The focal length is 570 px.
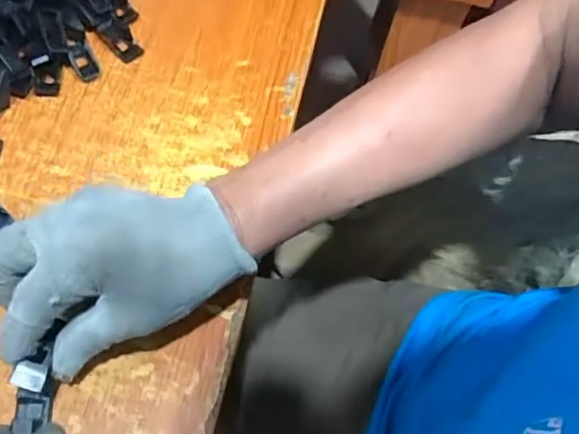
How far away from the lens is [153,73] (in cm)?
43.0

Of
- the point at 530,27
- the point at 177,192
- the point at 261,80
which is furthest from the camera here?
the point at 261,80

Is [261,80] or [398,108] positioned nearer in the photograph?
[398,108]

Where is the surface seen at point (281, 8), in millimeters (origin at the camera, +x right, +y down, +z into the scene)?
(-10, -173, 484)

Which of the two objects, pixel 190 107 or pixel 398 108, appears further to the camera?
pixel 190 107

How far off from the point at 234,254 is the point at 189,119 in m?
0.16

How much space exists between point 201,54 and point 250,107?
64 mm

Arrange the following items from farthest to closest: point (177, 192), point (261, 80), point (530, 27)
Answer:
point (261, 80)
point (177, 192)
point (530, 27)

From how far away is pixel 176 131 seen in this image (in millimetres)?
405

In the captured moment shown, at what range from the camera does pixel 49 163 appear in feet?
1.25

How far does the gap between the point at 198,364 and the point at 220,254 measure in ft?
0.25

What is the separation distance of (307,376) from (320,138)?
21.6 centimetres

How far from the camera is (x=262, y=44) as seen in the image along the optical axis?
1.510ft

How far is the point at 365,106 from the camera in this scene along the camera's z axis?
329mm

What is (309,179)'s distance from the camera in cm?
30.7

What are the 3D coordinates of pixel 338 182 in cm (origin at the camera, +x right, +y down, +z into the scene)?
(2.5, -1.8, 31.3)

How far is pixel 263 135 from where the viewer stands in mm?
414

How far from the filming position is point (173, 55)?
440mm

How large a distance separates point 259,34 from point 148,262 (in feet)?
0.86

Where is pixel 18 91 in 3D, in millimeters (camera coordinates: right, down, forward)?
(-202, -93, 405)

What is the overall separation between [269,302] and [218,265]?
0.695ft

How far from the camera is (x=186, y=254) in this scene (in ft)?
0.91
